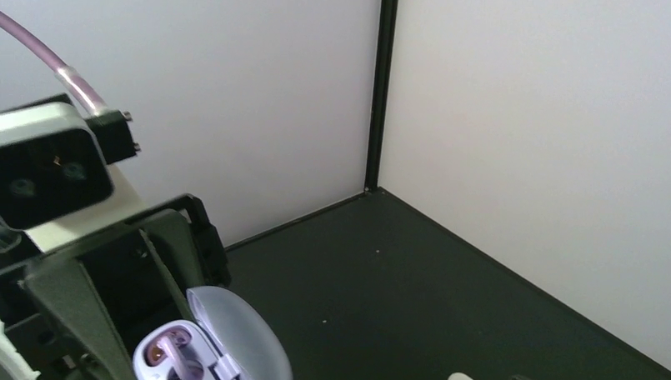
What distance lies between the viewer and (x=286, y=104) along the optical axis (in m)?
0.811

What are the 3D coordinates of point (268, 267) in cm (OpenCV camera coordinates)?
(-14.1, 16.5, 76.5)

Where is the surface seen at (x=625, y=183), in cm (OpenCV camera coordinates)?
(46.9, -1.0, 57.7)

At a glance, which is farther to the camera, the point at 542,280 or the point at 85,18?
the point at 542,280

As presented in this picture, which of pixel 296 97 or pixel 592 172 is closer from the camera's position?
pixel 592 172

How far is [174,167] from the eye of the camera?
0.713 meters

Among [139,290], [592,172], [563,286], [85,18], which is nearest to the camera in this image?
[139,290]

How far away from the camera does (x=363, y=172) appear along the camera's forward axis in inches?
42.31

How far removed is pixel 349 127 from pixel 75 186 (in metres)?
0.847

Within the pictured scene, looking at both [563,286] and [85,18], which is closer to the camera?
[85,18]

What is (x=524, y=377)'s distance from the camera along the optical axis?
569 mm

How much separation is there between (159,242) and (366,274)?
61.9 cm

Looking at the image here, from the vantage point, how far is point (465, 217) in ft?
2.817

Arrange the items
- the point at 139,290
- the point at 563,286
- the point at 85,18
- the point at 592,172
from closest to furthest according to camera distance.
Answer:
1. the point at 139,290
2. the point at 85,18
3. the point at 592,172
4. the point at 563,286

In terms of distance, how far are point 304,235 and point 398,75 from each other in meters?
0.456

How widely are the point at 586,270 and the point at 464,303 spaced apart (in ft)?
0.760

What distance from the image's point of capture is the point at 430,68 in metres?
0.815

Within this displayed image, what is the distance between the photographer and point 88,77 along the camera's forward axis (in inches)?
22.25

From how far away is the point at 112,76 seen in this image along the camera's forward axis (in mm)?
584

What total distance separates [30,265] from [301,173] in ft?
2.550

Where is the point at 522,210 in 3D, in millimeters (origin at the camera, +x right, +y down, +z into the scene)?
(383, 42, 735)

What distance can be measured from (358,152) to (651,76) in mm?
645

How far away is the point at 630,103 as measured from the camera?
54.2 centimetres
